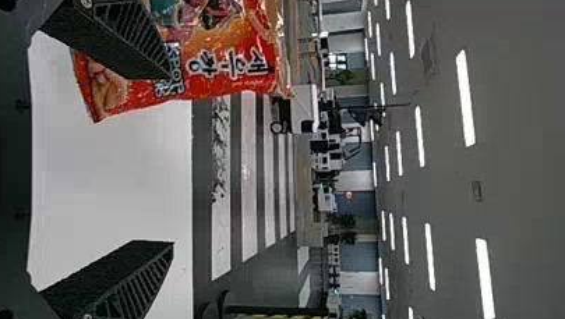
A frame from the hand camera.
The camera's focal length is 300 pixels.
I want to know how far the surface at 403,243 is from the camera.
[A] 839 cm
[B] 2380 cm
[C] 1681 cm
[D] 1188 cm
A
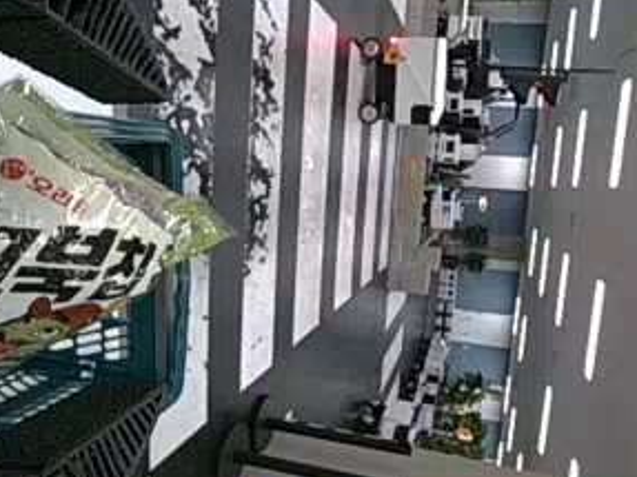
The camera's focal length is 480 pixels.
I want to know how far the surface at 498,118 is from the camera.
[A] 2896 cm
[B] 1329 cm
[C] 13752 cm
[D] 6311 cm
B
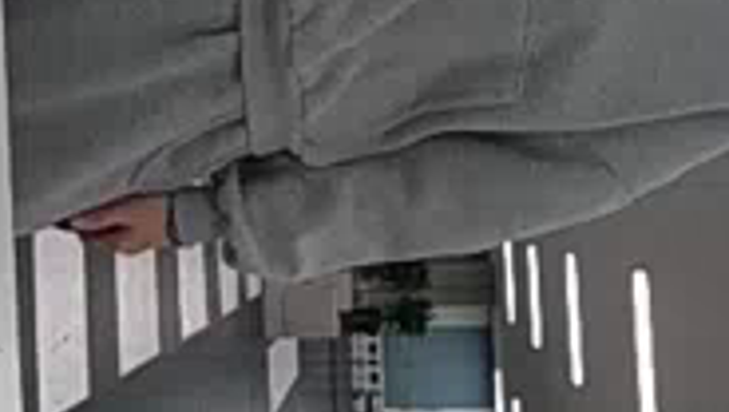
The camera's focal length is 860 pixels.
I want to know how far the surface at 200,61 is from the camera.
[A] 307 cm
[B] 145 cm
[C] 68 cm
C
